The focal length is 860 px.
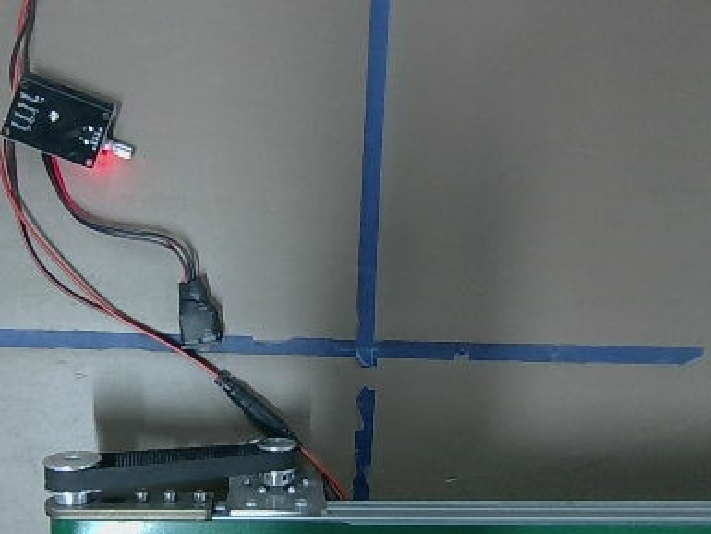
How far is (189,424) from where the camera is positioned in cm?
47.2

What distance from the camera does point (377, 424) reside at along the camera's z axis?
481 mm

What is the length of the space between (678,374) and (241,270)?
0.251 meters

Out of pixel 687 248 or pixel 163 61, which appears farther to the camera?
pixel 687 248

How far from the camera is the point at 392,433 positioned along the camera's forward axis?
1.584ft

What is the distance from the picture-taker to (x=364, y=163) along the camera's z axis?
1.544ft

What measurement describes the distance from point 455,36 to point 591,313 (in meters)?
0.168

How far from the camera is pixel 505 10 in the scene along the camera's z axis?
0.472m

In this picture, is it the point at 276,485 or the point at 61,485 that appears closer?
the point at 61,485

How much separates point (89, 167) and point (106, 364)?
10.9 cm

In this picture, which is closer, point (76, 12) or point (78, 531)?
point (78, 531)

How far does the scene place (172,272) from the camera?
1.526 feet

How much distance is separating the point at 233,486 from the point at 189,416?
0.204ft

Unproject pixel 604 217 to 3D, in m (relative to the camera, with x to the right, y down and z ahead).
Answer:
(0.135, -0.026, 0.485)

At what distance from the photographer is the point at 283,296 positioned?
47.2 centimetres

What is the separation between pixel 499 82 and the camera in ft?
1.556

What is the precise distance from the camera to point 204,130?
46.1cm

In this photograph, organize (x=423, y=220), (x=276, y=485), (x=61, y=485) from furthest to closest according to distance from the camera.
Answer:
(x=423, y=220) > (x=276, y=485) > (x=61, y=485)

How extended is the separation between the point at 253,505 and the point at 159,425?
8.7cm

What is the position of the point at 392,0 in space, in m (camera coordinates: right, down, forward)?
(0.019, -0.139, 0.466)

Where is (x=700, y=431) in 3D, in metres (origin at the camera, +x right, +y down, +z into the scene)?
(0.194, 0.093, 0.499)

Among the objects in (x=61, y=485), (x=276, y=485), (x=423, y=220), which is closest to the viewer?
(x=61, y=485)

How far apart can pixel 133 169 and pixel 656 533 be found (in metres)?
0.324
